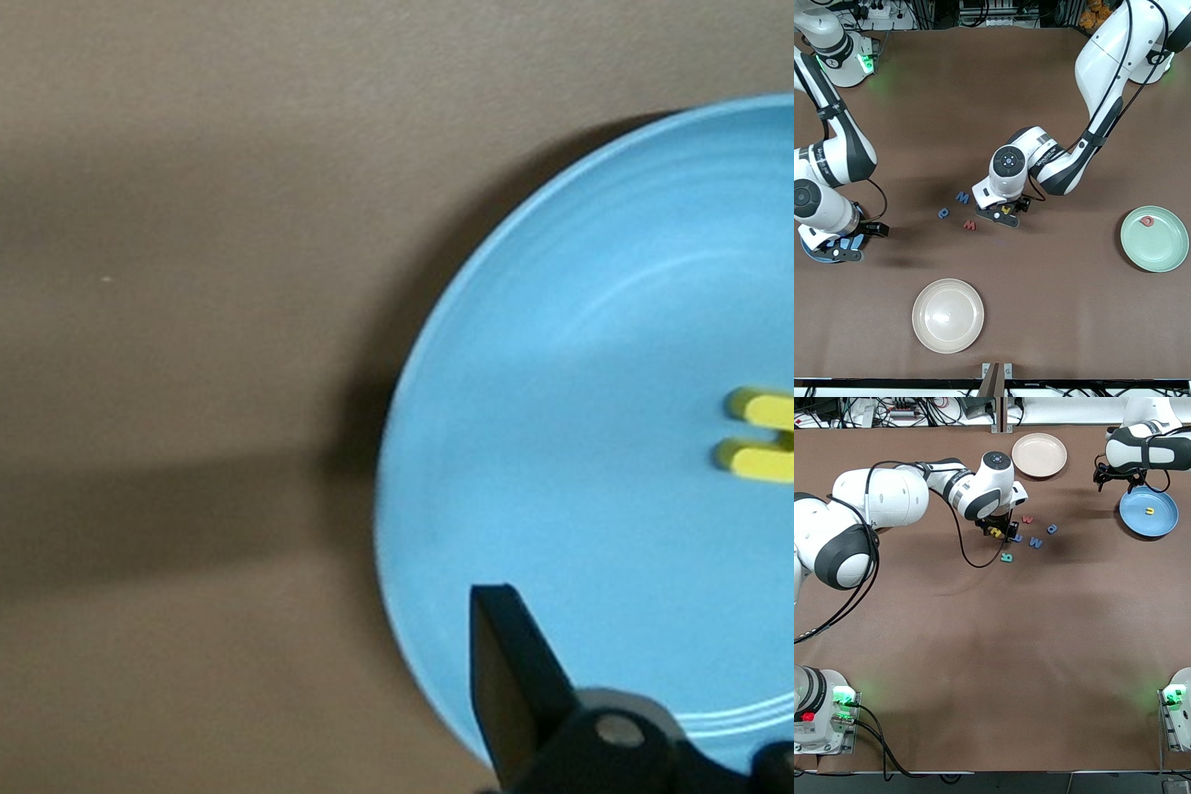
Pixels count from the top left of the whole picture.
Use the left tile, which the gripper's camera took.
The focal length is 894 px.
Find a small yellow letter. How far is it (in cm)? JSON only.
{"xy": [783, 443], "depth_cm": 23.5}
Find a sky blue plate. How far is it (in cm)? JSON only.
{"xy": [607, 387], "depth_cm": 23.4}
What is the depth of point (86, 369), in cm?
23.4
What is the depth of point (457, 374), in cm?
22.5
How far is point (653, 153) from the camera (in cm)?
21.1
